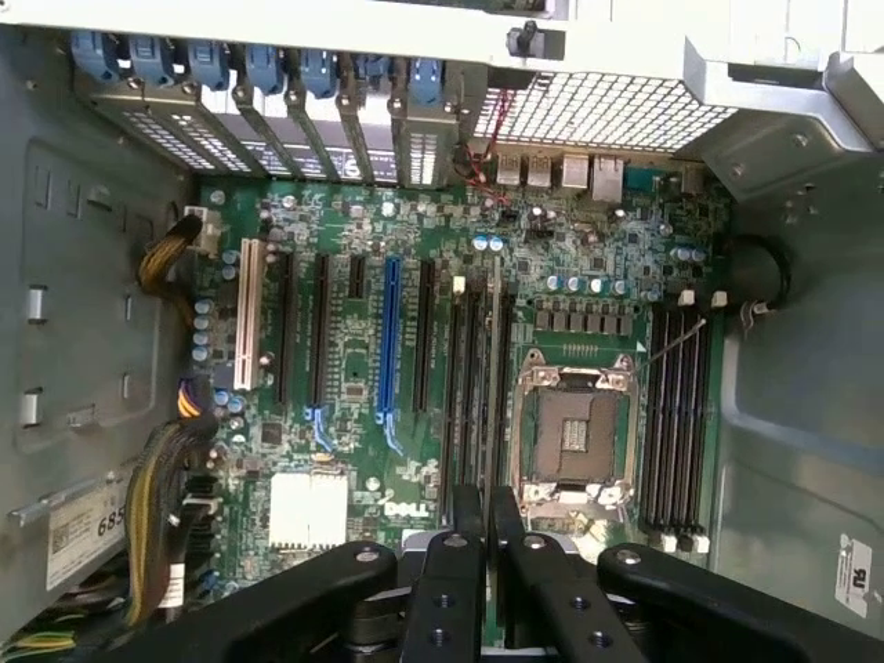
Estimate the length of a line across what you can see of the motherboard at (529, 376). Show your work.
Physical size ≈ 30.5 cm
Edges: (211, 387), (715, 371)
Size in pixels = √((715 − 211)² + (387 − 371)²) = 504 px
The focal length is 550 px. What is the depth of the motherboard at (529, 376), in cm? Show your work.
Distance from the camera = focal length × physical size ÷ size in pixels = 550 × 30.5 ÷ 504 = 33.3 cm
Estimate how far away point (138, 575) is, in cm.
24.3
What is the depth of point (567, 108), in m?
0.235
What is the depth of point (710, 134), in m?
0.260
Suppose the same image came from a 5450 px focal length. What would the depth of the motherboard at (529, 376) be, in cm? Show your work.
Distance from the camera = focal length × physical size ÷ size in pixels = 5450 × 30.5 ÷ 504 = 329.8 cm
